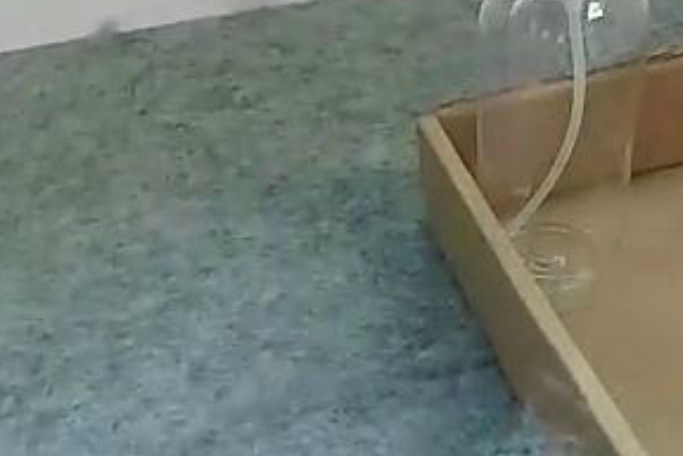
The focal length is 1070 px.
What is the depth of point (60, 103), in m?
0.427
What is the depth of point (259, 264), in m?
0.342
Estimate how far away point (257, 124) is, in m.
0.398
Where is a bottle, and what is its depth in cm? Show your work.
Location: (565, 15)
Opposite edges: (479, 39), (645, 42)
Apparent size = √((645 − 479)² + (42 − 39)²) = 166 px
Real size ≈ 4.1 cm
Distance from the camera = focal length × real size ÷ apparent size = 1070 × 4.1 ÷ 166 = 26.4 cm
